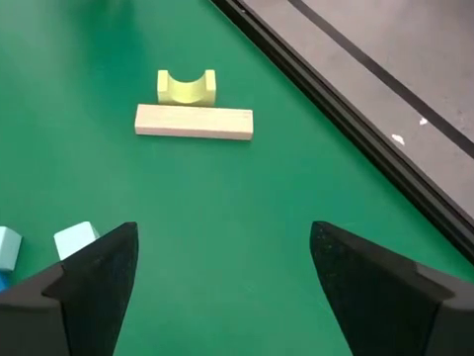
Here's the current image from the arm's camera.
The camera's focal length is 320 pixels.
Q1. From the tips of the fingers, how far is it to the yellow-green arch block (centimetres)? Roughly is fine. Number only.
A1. 27

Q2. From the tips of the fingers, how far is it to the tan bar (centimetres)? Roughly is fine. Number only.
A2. 23

